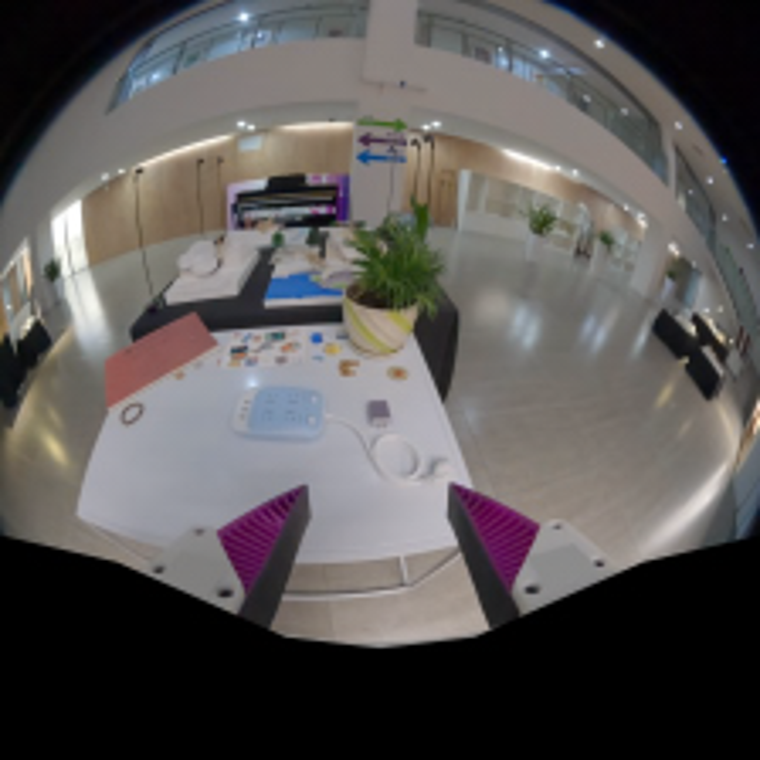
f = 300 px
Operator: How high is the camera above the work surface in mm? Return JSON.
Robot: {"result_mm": 442}
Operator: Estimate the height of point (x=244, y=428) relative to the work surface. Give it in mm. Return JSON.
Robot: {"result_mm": 21}
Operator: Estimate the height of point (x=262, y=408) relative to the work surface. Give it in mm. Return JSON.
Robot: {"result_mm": 34}
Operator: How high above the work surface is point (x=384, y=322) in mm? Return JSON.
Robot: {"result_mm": 126}
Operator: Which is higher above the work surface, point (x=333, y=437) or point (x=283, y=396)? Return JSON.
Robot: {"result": "point (x=283, y=396)"}
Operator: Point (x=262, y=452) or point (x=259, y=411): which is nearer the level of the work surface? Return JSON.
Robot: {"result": "point (x=262, y=452)"}
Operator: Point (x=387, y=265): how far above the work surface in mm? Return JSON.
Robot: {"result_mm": 242}
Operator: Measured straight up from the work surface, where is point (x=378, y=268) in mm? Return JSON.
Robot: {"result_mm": 234}
